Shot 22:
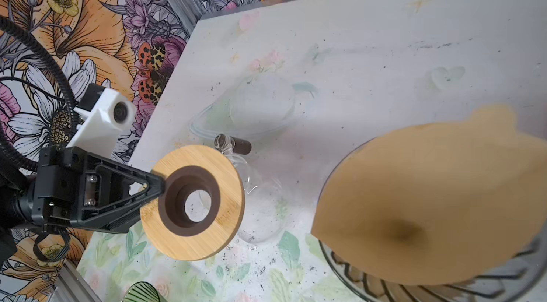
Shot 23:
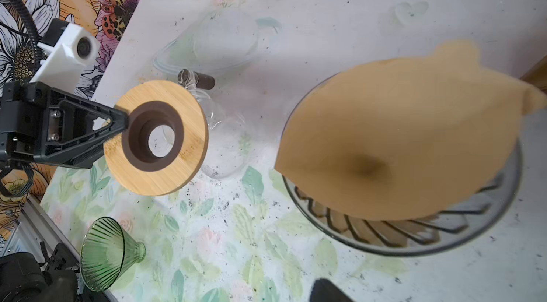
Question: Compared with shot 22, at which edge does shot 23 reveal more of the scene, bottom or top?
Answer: bottom

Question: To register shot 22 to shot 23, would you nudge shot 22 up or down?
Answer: up

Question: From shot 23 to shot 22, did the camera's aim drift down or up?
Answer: up

